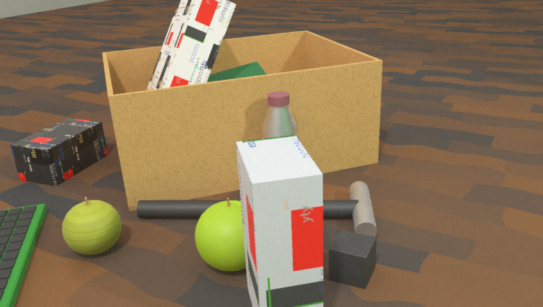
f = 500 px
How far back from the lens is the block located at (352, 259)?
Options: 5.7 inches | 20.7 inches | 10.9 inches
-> 20.7 inches
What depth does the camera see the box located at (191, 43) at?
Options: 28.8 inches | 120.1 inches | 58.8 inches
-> 28.8 inches
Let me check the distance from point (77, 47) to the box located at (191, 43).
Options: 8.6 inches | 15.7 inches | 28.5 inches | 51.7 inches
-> 51.7 inches
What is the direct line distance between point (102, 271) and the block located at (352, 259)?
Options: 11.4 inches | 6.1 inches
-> 11.4 inches
